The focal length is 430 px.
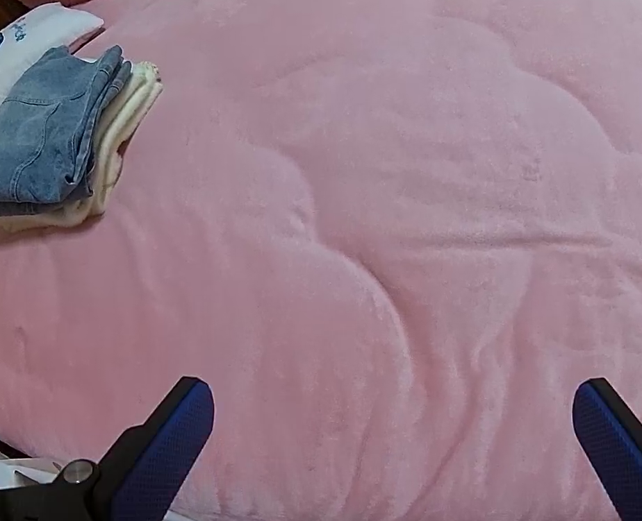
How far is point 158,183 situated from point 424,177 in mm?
313

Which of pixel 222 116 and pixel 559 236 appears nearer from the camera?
pixel 559 236

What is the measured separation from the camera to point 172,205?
469 mm

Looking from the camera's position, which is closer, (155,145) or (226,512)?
(226,512)

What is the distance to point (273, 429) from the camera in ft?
1.084

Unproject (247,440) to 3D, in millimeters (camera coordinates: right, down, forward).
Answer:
(-66, 148, 331)

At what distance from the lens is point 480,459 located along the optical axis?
27.5 centimetres

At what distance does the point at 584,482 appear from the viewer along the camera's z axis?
0.238 meters

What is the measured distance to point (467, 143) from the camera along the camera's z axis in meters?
0.403

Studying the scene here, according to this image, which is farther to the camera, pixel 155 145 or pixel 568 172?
pixel 155 145

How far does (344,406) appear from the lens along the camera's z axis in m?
0.327

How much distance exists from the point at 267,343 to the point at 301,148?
21.3 centimetres

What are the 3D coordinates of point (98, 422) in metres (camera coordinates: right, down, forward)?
(-0.235, 0.163, 0.374)

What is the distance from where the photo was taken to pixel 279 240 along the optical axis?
0.412 metres

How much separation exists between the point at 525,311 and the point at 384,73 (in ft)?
1.068

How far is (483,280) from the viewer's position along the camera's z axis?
33.6cm

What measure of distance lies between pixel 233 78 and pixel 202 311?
1.083 ft

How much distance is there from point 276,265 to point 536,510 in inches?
12.12

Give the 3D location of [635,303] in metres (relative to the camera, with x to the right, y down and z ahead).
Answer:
(0.262, 0.038, 0.288)

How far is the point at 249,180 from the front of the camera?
1.493 ft

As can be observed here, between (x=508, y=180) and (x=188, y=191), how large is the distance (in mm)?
344
